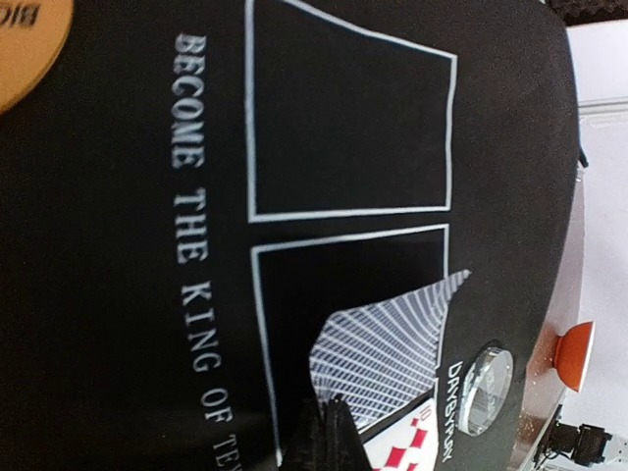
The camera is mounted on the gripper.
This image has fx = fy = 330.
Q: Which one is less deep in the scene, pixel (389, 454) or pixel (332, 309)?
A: Pixel (332, 309).
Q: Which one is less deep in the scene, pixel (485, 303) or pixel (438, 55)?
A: Pixel (438, 55).
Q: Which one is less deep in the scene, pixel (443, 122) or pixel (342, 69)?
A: Pixel (342, 69).
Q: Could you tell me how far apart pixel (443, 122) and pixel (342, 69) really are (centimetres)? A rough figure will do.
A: Roughly 6cm.
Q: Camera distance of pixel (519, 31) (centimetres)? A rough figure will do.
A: Roughly 13cm.
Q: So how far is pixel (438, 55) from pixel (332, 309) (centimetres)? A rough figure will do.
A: Roughly 11cm.
